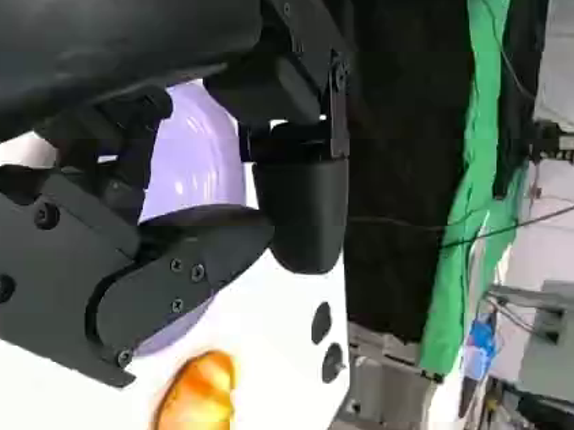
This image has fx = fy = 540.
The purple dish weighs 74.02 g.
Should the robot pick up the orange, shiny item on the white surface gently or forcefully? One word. Gently
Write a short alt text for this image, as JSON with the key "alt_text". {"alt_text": "Black robotic gripper above a white table with a purple dish and a shiny orange item"}
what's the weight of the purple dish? 74.02 g
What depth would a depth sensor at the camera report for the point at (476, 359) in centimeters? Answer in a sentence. As far as I can tell, the point at (476, 359) is 136.3 centimeters from the camera.
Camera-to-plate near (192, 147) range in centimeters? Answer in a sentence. In camera coordinates, the plate near (192, 147) has a depth of 41.8 centimeters.
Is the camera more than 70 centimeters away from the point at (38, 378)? no
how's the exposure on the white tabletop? Very bright, looks blown out
